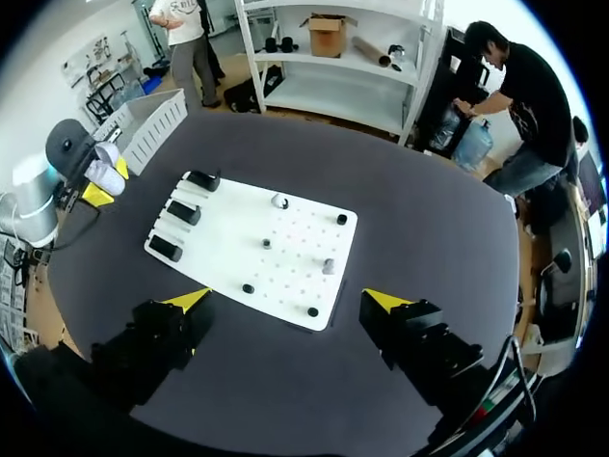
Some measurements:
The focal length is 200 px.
<question>Estimate how far from the lens the surface at [307, 298] is.</question>
<answer>23.0 cm</answer>
<question>In the actual world, the board at [228, 233] is how far from the box at [150, 123]?</question>
<answer>32.8 cm</answer>
<question>Depth of the board at [228, 233] from the viewer?</question>
<answer>26.4 cm</answer>
<question>How far into the scene is the surface at [222, 323], counting from the camera?</question>
<answer>22.1 cm</answer>
